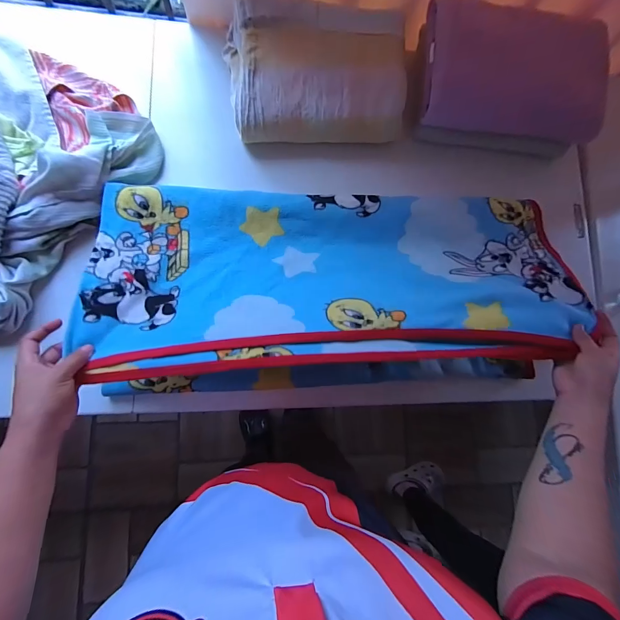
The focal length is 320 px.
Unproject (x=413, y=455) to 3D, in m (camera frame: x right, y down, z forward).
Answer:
(0.419, 0.590, 1.307)

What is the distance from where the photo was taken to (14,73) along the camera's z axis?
555mm

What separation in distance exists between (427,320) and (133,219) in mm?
489

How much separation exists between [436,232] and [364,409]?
33.47 inches

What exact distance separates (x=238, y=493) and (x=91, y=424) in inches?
44.27

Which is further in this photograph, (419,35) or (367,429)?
(367,429)

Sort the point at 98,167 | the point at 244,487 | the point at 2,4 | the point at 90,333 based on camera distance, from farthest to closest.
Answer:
the point at 2,4 > the point at 98,167 > the point at 90,333 > the point at 244,487

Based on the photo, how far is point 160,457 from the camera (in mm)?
1347

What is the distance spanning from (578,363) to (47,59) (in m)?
1.004

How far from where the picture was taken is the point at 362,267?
1.838 feet

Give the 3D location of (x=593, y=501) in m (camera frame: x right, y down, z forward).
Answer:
(0.305, 0.206, 0.347)

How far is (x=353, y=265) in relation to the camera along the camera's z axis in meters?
0.563

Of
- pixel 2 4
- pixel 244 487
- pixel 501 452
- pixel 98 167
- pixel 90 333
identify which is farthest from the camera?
pixel 501 452

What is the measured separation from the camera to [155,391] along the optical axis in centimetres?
52.6

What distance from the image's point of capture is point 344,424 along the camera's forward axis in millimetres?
1211

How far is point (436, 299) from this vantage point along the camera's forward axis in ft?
1.615

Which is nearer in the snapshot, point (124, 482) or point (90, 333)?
point (90, 333)

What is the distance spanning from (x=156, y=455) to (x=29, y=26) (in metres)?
1.360

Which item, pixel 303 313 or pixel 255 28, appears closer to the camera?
pixel 303 313

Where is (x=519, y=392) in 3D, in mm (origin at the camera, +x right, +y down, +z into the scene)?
(398, 157, 612)

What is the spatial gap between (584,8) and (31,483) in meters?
1.125

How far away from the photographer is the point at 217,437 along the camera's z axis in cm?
124.9

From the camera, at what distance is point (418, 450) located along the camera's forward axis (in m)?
1.307
